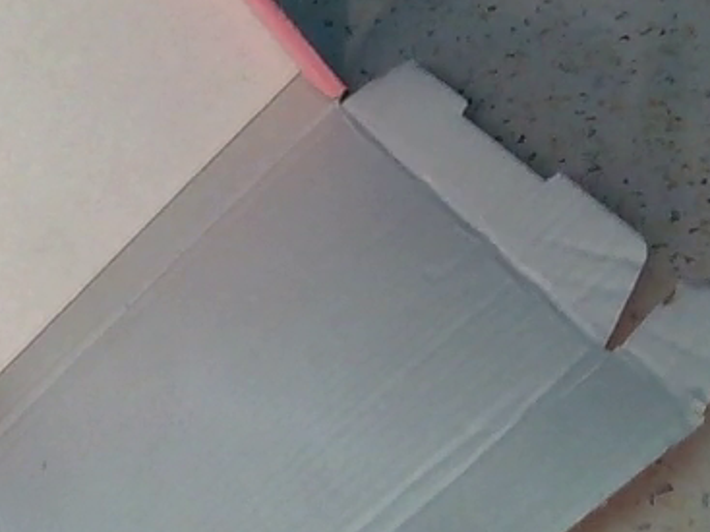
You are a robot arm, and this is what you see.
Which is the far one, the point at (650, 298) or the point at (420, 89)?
The point at (420, 89).
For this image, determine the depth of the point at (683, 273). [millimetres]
193 mm.
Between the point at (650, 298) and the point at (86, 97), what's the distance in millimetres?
185 mm.
